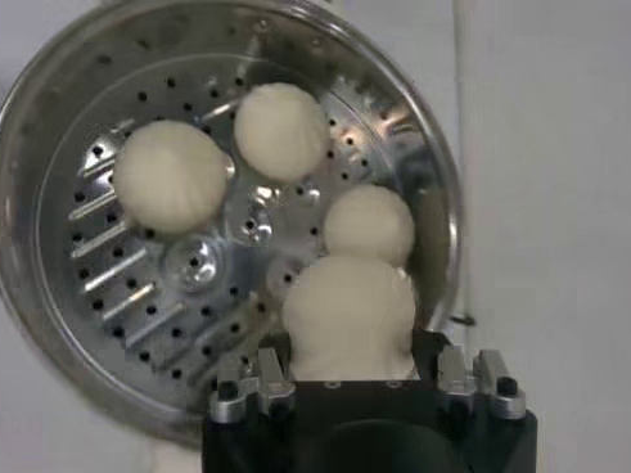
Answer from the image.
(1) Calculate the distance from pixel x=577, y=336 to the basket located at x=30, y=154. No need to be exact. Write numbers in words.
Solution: Nineteen inches.
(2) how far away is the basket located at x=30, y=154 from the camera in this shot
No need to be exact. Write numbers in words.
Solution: Ten inches.
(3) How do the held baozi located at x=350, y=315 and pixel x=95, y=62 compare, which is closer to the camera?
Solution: The held baozi located at x=350, y=315.
